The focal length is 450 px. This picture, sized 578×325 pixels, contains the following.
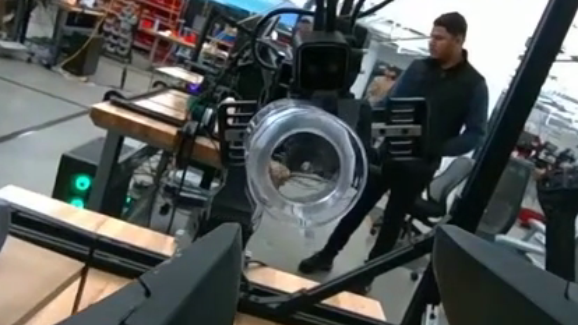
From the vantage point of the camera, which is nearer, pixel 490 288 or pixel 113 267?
pixel 490 288

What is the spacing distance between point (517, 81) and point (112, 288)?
2.222 feet

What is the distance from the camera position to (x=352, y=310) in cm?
86.0

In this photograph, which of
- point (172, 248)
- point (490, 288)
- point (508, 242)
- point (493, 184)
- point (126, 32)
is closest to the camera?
point (490, 288)

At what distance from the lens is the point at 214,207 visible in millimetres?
702

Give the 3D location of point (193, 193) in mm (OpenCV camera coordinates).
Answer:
(-584, 190, 2805)

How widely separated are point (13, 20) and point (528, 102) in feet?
18.543

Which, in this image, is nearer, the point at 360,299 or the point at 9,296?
the point at 9,296

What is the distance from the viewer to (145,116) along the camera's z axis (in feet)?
6.219

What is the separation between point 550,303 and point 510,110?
2.191ft

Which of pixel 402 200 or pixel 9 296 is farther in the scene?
pixel 402 200

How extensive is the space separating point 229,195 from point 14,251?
32.3cm

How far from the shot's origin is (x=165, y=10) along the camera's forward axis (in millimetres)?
5009

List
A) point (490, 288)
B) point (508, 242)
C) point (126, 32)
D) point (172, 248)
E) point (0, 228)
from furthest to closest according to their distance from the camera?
point (126, 32)
point (508, 242)
point (172, 248)
point (0, 228)
point (490, 288)

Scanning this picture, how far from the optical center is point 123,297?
68 mm

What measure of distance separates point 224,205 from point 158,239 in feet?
0.726

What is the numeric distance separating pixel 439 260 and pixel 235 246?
0.152ft

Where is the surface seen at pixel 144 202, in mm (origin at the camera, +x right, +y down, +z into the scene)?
(-809, 228, 2567)

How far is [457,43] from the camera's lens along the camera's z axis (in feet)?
8.490

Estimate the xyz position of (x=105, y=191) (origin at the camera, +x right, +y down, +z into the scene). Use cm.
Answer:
(-75.7, 12.2, 189.2)

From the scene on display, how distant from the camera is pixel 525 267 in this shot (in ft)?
0.261

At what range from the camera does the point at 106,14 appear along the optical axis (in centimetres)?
504.7

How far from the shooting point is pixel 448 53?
260.2 centimetres
